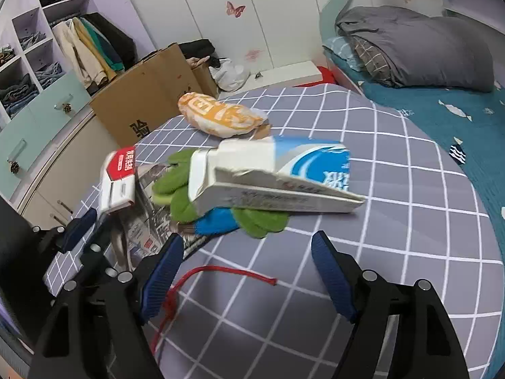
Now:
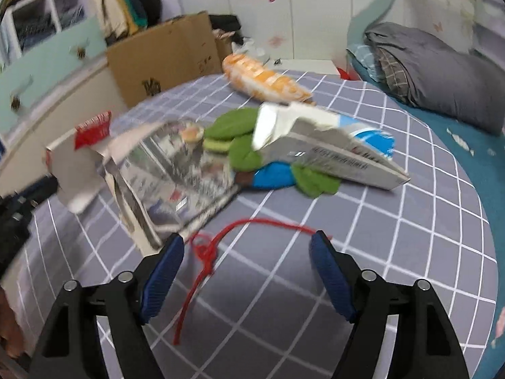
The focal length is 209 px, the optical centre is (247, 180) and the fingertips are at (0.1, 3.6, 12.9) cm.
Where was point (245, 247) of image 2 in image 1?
[200, 293]
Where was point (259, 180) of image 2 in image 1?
[202, 228]
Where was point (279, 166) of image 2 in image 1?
[221, 211]
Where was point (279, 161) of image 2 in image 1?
[219, 207]
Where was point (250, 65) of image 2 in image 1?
[201, 103]
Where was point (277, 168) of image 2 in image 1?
[218, 214]
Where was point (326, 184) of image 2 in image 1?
[269, 222]
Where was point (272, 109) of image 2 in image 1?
[202, 156]
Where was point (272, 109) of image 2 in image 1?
[202, 157]
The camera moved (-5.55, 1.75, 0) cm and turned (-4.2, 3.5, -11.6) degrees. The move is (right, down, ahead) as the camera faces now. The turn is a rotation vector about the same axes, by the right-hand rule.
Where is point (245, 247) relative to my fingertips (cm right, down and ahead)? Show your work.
Same point in image 1: (200, 293)
Lens distortion: too large to triangulate
Depth ≈ 13.3 cm
Right of the camera ≈ -0.2 cm
Down from the camera ≈ 4.4 cm
From the fingertips = (right, down, depth) - fingertips = (-0.2, 4.4, 13.3) - (0.1, 3.6, 12.9) = (-0.3, 0.8, 0.4) cm
Is that point where the fingertips would close? yes
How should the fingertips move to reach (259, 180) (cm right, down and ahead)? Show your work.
Same point in image 1: (202, 228)
Lens distortion: small
Corrected for the turn = (202, 228) rotated by (4.2, -3.5, 11.6) degrees = (182, 202)
Parallax in x = 182 - 259 = -77 px
Pixels from centre = 182 - 247 = -65 px
Depth = (focal length × move right - pixels from centre × move ahead) / parallax = (209 × (-5.55) - (-65) × 0) / (-77) = (-1159.95 - 0) / (-77) = -1159.95 / (-77) = 15.1 cm
Right of the camera = (x - centre x) × depth / focal length = (259 - 247) × 15.1 / 209 = 0.9 cm
Down from the camera = (y - centre y) × depth / focal length = (180 - 180) × 15.1 / 209 = 0.0 cm
From the fingertips = (right, down, depth) - fingertips = (0.9, 0.0, 15.1) - (0.1, 3.6, 12.9) = (0.8, -3.6, 2.2) cm
Is that point where the fingertips would close? no
